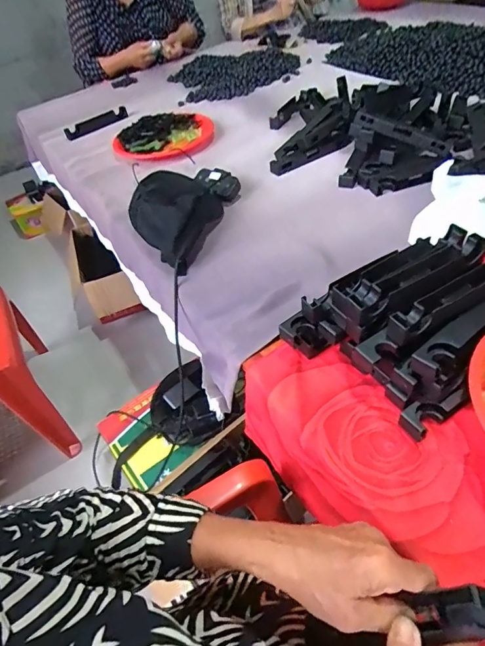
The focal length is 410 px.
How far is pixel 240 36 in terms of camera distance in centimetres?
193.7

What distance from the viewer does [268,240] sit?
2.307 ft

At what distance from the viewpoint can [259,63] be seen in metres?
1.352

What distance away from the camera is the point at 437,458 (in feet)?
1.400

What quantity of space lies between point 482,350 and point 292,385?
212 millimetres

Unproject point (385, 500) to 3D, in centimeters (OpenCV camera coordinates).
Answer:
(14.3, 17.8, 41.1)

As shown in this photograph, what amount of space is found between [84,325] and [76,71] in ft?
3.533

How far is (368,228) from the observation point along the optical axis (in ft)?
2.278

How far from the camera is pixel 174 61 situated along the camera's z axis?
5.573 ft

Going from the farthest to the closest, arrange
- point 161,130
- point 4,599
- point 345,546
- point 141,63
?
point 141,63, point 161,130, point 345,546, point 4,599

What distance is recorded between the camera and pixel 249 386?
0.544 m

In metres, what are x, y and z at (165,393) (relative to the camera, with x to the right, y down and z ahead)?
(-0.193, 0.177, 1.025)

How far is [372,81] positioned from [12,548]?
129.9 centimetres

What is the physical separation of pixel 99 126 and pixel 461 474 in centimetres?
131.5

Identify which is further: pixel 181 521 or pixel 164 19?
pixel 164 19

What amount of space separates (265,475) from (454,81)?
1226 millimetres

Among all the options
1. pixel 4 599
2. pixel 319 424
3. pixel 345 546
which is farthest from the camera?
pixel 319 424

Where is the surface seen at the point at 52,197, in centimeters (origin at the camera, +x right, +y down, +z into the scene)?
(-90.0, -59.3, 192.9)

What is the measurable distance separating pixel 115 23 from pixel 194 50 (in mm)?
328

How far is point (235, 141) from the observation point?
1087 millimetres

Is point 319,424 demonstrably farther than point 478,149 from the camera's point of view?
No

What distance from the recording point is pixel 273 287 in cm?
62.0

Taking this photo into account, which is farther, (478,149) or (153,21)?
(153,21)
